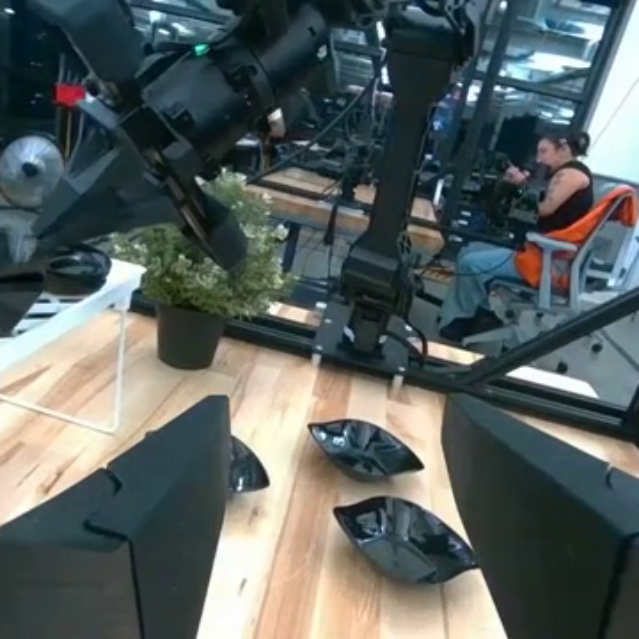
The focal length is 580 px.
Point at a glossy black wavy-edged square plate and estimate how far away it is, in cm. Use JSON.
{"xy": [419, 552], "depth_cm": 42.3}
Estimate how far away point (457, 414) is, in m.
0.100
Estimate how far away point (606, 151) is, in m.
3.802
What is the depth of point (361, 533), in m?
0.438
